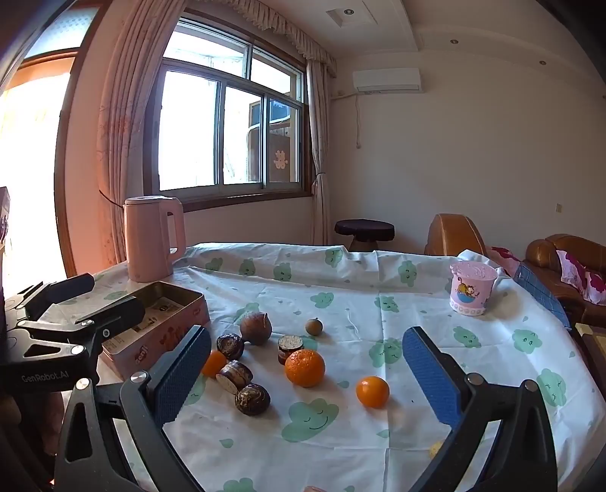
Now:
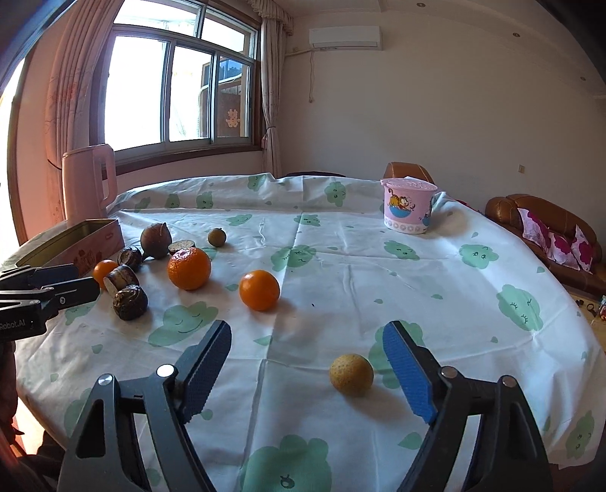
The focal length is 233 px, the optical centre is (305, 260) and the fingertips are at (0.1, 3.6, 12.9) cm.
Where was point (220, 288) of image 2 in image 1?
[333, 385]
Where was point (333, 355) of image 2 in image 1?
[429, 439]
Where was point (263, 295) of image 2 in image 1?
[379, 398]
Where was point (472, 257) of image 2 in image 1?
[521, 343]
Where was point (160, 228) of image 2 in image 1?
[263, 320]
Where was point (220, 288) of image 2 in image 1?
[333, 386]
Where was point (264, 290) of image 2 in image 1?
[380, 394]
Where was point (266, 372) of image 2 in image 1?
[390, 457]
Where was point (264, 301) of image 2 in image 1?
[380, 402]
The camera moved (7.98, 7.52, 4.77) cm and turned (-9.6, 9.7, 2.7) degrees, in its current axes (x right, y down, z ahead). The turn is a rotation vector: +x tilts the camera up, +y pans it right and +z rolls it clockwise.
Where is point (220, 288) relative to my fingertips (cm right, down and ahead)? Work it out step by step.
Match in image 1: (333, 385)
Lens distortion: too large to triangulate
Estimated depth ~ 21.9 cm
Right of the camera ~ -8.5 cm
Down from the camera ~ 2.8 cm
Offset = (right, down, depth) - fingertips = (-8.5, 2.8, 21.9) - (0.1, 3.6, 12.9) = (-8.6, -0.8, 9.0) cm
Between the fingers? no
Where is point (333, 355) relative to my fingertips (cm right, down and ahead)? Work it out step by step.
Match in image 1: (429, 439)
Lens distortion: too large to triangulate
Estimated depth ~ 15.1 cm
Right of the camera ~ 1.9 cm
Down from the camera ~ 6.6 cm
Offset = (right, down, depth) - fingertips = (1.9, 6.6, 15.1) - (0.1, 3.6, 12.9) = (1.8, 3.0, 2.2) cm
Between the fingers? no
